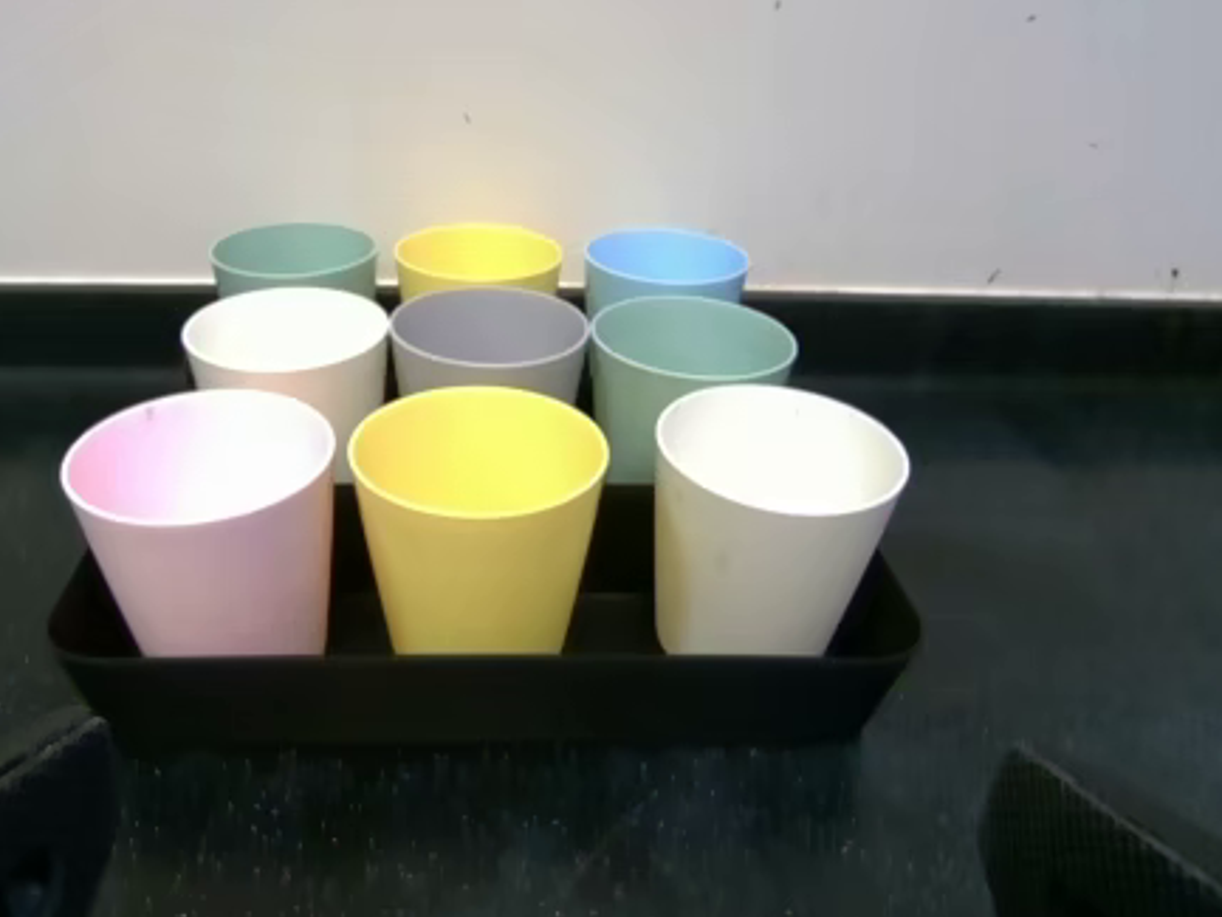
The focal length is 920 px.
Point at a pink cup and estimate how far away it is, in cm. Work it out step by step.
Location: (198, 483)
Opposite edges: (198, 393), (198, 653)
Size in pixels = 653 - 393 = 260 px
Real size ≈ 7.8 cm
Depth = focal length · real size / size in pixels = 920 · 7.8 / 260 = 27.6 cm
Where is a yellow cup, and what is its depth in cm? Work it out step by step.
Location: (481, 458)
Opposite edges: (478, 387), (484, 649)
Size in pixels = √((484 - 478)² + (649 - 387)²) = 262 px
Real size ≈ 8.2 cm
Depth = focal length · real size / size in pixels = 920 · 8.2 / 262 = 28.8 cm
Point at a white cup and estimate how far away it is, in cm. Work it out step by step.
Location: (783, 472)
Opposite edges: (781, 387), (781, 653)
Size in pixels = 653 - 387 = 266 px
Real size ≈ 8.3 cm
Depth = focal length · real size / size in pixels = 920 · 8.3 / 266 = 28.7 cm
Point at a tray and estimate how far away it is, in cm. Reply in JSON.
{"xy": [613, 692], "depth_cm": 26.4}
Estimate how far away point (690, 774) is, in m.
0.277
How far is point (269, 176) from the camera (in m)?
0.445
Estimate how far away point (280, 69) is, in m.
0.420
